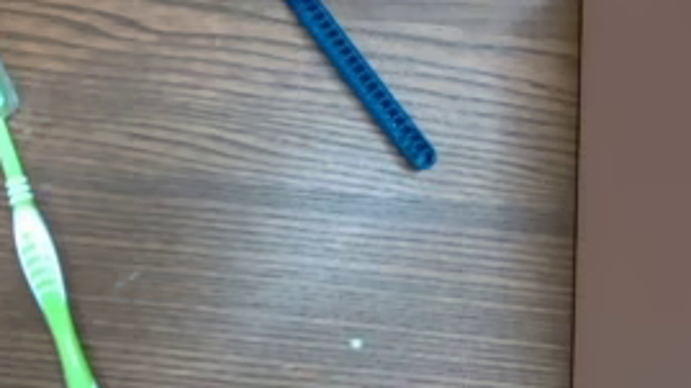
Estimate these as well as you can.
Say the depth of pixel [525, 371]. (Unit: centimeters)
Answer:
Approximately 34.2 cm.
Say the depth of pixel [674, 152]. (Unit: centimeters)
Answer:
Approximately 27.5 cm.
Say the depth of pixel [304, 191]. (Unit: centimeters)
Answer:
Approximately 33.5 cm.
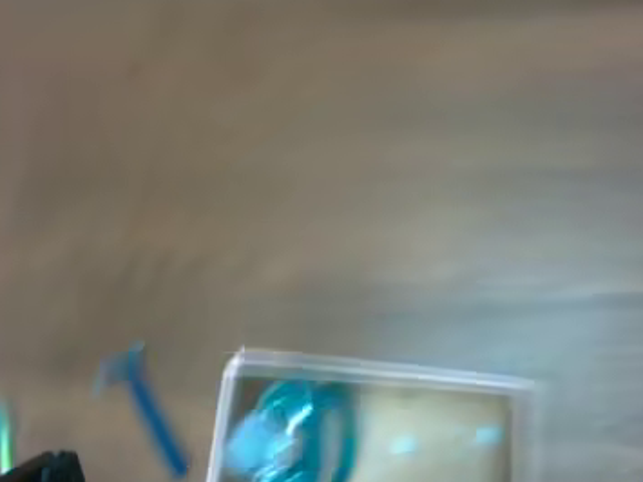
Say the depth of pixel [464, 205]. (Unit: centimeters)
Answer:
Approximately 48.0 cm.
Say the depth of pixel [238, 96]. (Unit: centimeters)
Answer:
Approximately 56.9 cm.
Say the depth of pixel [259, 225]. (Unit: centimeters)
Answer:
Approximately 52.0 cm.
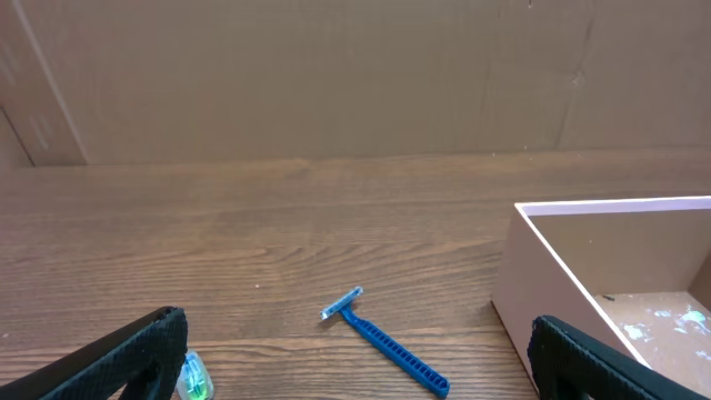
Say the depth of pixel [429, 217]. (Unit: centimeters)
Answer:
Approximately 45.0 cm.
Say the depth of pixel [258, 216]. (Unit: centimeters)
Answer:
Approximately 46.0 cm.
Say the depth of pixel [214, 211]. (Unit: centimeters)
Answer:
Approximately 47.0 cm.
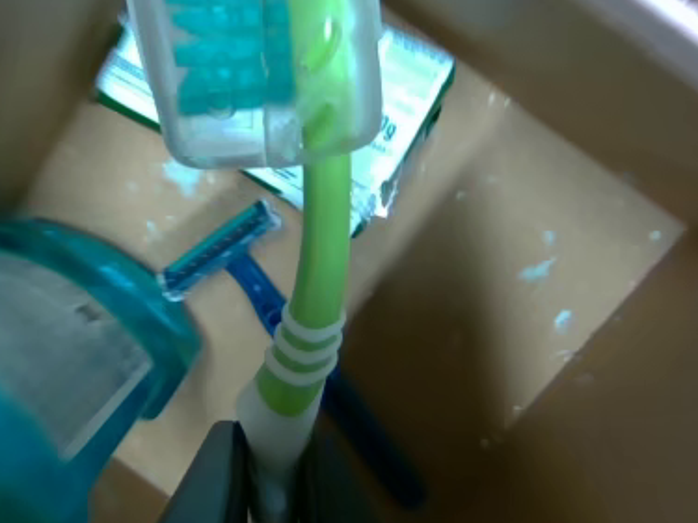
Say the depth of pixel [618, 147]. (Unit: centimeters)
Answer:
Approximately 17.7 cm.
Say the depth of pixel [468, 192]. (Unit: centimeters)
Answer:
Approximately 19.7 cm.
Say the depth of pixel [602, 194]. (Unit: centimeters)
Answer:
Approximately 19.8 cm.
